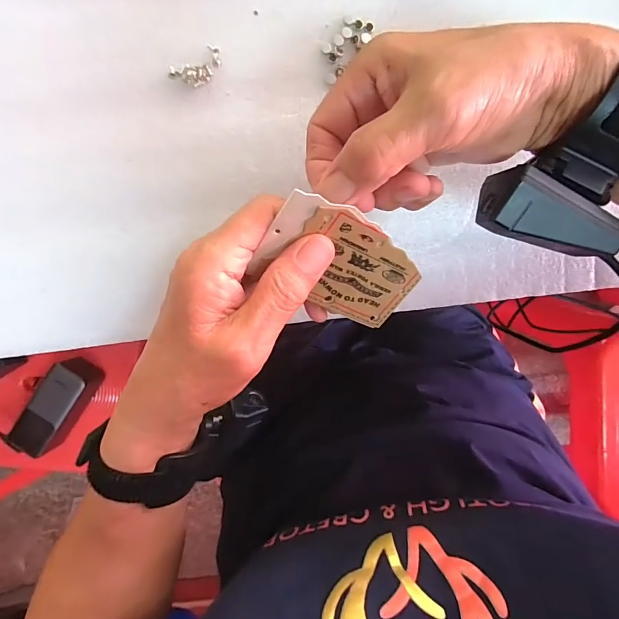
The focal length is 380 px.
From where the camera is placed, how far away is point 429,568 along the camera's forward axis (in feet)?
0.636

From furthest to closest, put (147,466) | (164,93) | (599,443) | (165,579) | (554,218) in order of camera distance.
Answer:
(599,443), (165,579), (164,93), (147,466), (554,218)

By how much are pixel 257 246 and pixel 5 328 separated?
0.732 ft

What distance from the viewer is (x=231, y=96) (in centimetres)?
25.4

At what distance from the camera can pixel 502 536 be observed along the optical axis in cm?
19.4

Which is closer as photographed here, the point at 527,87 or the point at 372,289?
the point at 527,87

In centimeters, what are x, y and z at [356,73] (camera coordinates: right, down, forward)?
(2.2, -10.7, 16.6)

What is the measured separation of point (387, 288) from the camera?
202mm

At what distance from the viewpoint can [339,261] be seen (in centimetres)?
18.9

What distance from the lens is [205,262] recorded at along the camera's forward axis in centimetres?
16.8

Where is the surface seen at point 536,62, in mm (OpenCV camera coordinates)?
(91, -98, 141)

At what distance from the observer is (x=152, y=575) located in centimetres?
26.6

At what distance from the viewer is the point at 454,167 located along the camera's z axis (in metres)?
0.247

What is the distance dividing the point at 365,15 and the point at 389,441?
0.293 metres

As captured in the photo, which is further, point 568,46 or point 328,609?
point 328,609

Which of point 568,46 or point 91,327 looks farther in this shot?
point 91,327

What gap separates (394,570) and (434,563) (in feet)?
0.067

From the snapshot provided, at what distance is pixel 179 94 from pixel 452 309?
1.085 feet

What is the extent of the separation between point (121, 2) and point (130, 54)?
3.5cm

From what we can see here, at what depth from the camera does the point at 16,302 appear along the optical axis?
28.4 cm

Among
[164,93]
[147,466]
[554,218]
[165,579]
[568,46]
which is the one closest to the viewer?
[568,46]

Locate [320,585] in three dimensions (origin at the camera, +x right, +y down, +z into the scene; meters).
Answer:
(0.006, 0.136, 0.199)

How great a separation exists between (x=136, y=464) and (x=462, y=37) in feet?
0.821
